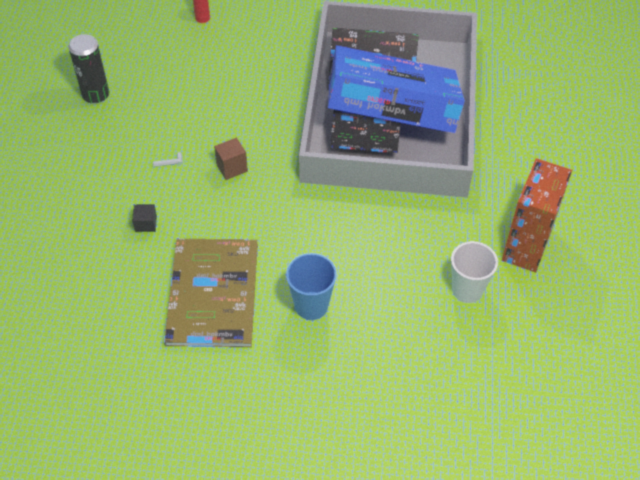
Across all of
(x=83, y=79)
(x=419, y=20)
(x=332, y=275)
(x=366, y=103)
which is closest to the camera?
(x=332, y=275)

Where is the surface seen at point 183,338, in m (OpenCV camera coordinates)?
(-0.216, 0.156, 1.535)

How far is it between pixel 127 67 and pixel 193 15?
191 mm

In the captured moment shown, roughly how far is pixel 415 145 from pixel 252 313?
464 millimetres

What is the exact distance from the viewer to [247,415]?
1.473 metres

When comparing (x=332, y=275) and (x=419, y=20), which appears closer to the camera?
(x=332, y=275)

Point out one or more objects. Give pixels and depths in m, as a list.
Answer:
- box [395, 89]: 1.651 m

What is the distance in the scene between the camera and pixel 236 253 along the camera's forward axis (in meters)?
1.631

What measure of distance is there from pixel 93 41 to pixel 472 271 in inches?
31.16

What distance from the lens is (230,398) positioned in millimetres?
1490

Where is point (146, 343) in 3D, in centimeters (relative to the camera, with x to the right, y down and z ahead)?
(-27.6, 16.5, 154.4)

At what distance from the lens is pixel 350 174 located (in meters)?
1.702

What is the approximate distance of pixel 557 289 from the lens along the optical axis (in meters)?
1.608

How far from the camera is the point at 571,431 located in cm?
146.1

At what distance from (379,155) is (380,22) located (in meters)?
0.316

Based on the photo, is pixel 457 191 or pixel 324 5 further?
pixel 324 5

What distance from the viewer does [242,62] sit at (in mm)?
1911

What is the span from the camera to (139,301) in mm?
1590
